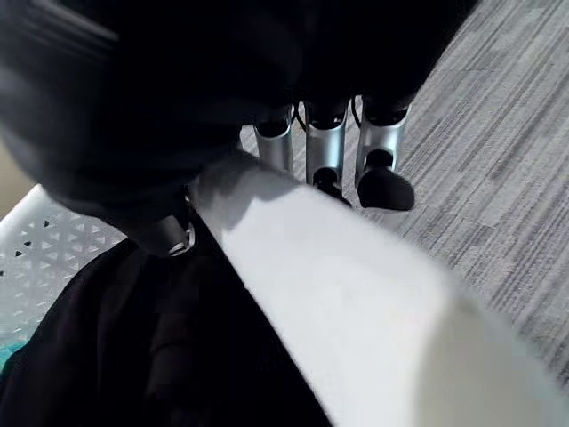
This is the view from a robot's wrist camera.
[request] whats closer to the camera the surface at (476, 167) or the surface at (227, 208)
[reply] surface at (227, 208)
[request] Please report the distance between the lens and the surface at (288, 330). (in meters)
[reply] 0.069
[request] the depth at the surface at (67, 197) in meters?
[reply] 0.071
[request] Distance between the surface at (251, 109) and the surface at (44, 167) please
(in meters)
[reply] 0.049
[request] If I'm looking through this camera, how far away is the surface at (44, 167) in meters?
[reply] 0.064
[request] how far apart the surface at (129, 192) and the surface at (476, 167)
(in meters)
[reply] 0.426
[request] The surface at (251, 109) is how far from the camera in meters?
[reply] 0.069
